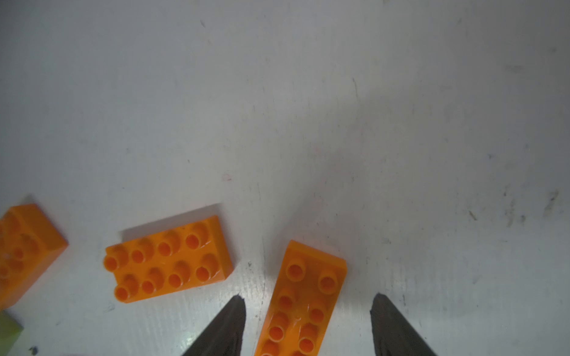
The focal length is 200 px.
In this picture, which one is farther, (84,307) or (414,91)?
(84,307)

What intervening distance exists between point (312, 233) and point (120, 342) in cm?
13.2

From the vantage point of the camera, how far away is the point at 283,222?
0.339ft

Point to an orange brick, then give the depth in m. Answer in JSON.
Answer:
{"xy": [302, 303], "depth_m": 0.095}

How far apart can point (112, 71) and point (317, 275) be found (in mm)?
142

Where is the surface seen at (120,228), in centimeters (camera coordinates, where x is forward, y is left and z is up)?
(11.5, 9.3, -2.7)

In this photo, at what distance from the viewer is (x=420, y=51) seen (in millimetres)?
91

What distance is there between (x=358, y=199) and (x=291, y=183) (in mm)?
34

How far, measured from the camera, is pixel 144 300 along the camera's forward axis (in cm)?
11.7

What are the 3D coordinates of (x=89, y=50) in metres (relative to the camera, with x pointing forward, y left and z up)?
(0.109, 0.102, 0.062)

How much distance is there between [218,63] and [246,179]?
2.17 inches

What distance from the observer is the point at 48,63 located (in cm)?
11.2

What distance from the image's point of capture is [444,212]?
0.095m

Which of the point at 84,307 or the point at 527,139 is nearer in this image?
the point at 527,139

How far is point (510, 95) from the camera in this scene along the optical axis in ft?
0.288

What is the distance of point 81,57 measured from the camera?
11.0 cm

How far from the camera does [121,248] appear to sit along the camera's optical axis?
107 mm
